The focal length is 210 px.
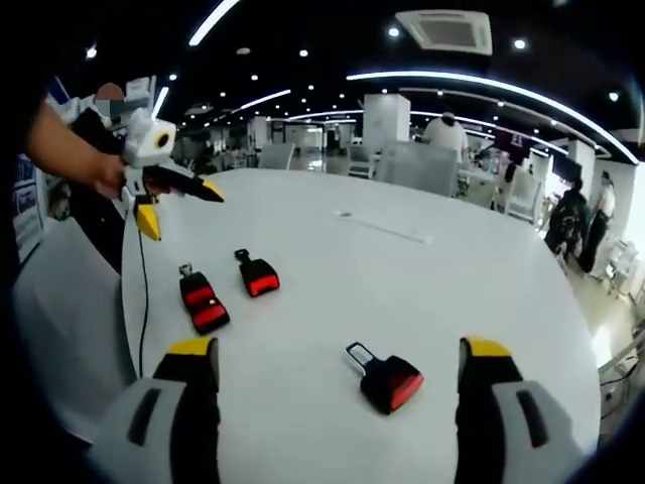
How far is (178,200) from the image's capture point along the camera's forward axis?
855mm

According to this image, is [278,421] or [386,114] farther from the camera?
[386,114]

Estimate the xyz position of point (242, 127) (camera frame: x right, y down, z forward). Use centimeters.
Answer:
(-285.0, -390.9, 572.5)

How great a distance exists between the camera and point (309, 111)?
6.01 metres

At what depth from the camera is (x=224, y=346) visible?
0.22 metres

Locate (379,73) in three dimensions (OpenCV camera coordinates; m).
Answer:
(1.103, -3.878, 3.458)

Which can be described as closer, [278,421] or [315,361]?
[278,421]

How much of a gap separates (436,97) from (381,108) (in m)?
1.70

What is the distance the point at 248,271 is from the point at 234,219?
13.49 inches

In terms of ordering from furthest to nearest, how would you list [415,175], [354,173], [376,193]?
[354,173], [415,175], [376,193]

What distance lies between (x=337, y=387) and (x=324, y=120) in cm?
718.9

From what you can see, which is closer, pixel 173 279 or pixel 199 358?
pixel 199 358

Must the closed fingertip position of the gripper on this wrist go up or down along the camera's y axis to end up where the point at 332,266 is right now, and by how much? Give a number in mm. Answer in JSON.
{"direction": "up", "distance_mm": 27}

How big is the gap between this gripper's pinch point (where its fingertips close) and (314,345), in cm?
11.9

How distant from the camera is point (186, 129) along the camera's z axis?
15.878ft

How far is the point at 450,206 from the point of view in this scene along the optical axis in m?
0.79

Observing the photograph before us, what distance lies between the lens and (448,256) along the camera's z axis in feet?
1.36

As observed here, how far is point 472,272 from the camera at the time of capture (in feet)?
1.18

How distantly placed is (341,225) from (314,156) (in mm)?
5973

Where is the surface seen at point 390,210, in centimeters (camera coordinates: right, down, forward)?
(20.0, -12.3, 67.6)

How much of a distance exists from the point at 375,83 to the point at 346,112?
64.43 inches

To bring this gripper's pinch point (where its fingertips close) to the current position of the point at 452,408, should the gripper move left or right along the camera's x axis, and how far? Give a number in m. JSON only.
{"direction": "right", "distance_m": 0.121}

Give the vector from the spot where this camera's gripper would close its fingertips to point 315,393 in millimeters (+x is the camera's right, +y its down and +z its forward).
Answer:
(-18, 83, 49)

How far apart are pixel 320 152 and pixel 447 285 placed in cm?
640.3

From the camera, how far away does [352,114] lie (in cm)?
567.7

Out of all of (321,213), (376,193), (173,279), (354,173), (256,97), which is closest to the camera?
(173,279)

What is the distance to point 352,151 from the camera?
11.142 feet
